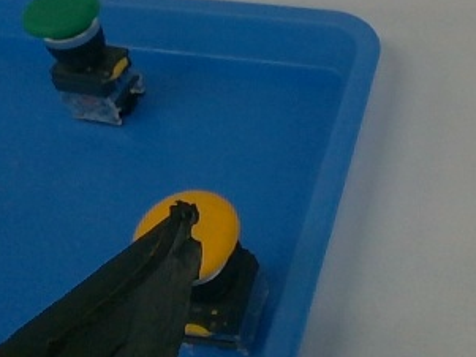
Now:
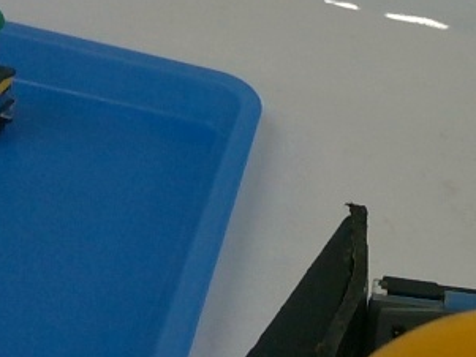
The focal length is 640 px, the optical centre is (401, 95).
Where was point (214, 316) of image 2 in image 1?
[343, 296]
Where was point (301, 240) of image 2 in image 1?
[439, 197]
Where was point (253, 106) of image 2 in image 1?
[370, 43]
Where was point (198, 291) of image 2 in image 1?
[310, 282]
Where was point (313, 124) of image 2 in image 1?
[454, 49]
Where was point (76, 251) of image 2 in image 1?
hidden
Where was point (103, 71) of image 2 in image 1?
[223, 29]
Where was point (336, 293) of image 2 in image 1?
on the gripper
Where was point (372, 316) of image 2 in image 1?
on the gripper
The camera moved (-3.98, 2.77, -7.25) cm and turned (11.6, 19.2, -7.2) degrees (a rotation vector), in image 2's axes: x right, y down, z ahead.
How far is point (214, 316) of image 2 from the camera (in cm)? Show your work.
In image 1: (343, 296)
Lens distortion: small
Without the rotation = (343, 296) rotated by (-11.6, -19.2, 7.2) degrees = (52, 456)
Shift in x = 52 - 214 = -162 px
Pixels from centre = 52 - 401 = -349 px
Depth = (focal length × move right - pixels from centre × move ahead) / shift = (640 × (-3.98) - (-349) × (-7.25)) / (-162) = (-2547.2 - 2530.25) / (-162) = -5077.45 / (-162) = 31.3 cm
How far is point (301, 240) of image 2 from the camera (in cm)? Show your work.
In image 1: (439, 197)
Lens distortion: small
Without the rotation = (439, 197) rotated by (-11.6, -19.2, 7.2) degrees = (192, 335)
Shift in x = 192 - 301 = -109 px
Pixels from centre = 192 - 401 = -209 px
Depth = (focal length × move right - pixels from centre × move ahead) / shift = (640 × (-3.98) - (-209) × (-7.25)) / (-109) = (-2547.2 - 1515.25) / (-109) = -4062.45 / (-109) = 37.3 cm
